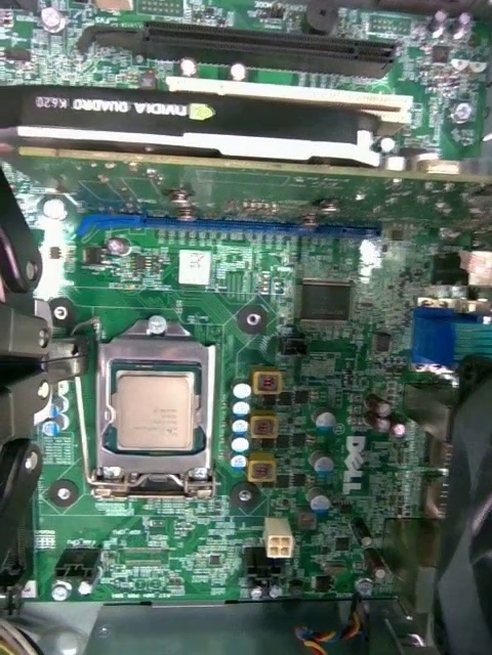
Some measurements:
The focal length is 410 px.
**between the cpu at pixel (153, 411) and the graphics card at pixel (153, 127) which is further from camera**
the cpu

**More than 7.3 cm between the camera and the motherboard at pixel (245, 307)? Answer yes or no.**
yes

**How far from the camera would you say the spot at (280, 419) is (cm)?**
16.9 cm

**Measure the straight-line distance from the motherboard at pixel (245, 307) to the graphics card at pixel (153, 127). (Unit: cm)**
8.7 cm

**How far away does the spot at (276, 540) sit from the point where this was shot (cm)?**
16.5 cm

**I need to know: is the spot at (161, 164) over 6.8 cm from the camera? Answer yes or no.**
yes

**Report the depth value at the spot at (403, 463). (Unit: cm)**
17.6 cm

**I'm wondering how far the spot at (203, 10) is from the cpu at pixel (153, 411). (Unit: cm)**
15.2 cm

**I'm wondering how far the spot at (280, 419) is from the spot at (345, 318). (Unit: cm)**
5.0 cm

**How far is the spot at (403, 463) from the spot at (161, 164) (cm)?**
15.7 cm

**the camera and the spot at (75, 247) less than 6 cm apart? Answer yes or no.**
no

